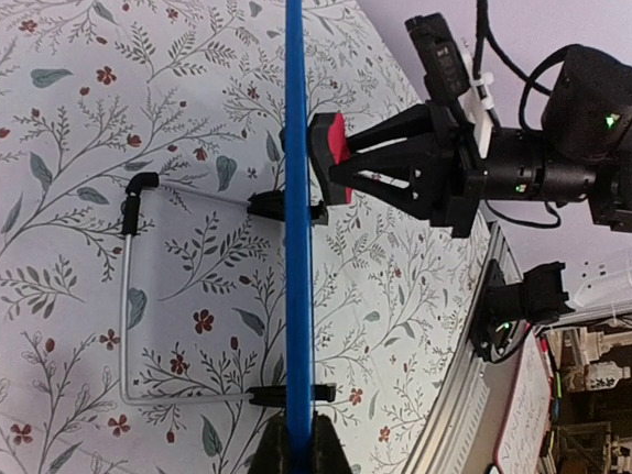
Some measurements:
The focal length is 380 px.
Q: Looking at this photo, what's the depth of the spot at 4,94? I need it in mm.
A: 179 millimetres
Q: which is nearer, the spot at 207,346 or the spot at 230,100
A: The spot at 207,346
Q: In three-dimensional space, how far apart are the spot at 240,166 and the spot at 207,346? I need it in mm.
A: 150 millimetres
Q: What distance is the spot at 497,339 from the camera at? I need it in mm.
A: 543 millimetres
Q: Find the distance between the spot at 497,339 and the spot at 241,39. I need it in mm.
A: 557 millimetres
